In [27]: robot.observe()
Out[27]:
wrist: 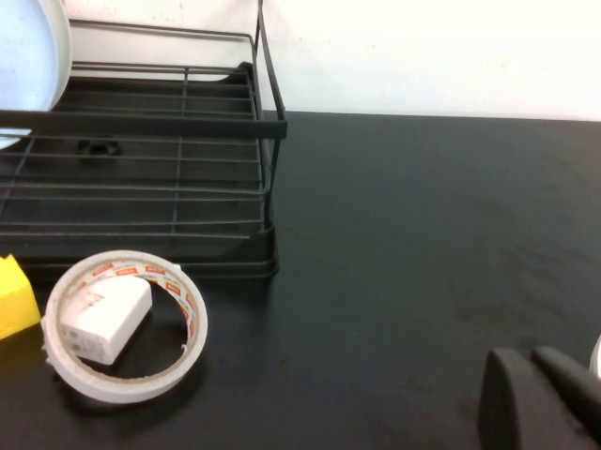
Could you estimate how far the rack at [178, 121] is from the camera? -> Roughly 34.2 centimetres
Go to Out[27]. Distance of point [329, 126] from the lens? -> Roughly 62.5 centimetres
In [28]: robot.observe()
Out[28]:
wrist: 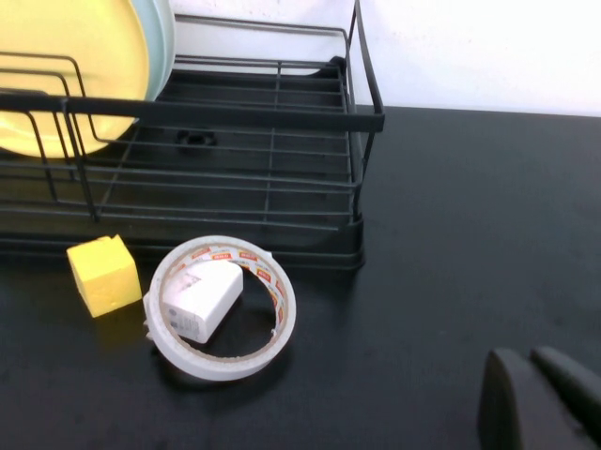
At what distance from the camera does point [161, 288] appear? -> Roughly 36.1 centimetres
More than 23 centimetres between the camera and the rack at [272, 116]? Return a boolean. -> True
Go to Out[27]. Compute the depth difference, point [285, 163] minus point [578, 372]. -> Roughly 45.6 centimetres
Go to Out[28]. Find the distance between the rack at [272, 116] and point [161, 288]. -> Roughly 13.0 centimetres
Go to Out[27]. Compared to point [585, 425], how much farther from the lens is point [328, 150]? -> Roughly 49.9 centimetres
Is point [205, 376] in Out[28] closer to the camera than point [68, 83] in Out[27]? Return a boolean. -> True
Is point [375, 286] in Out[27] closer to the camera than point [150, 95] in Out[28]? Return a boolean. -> True
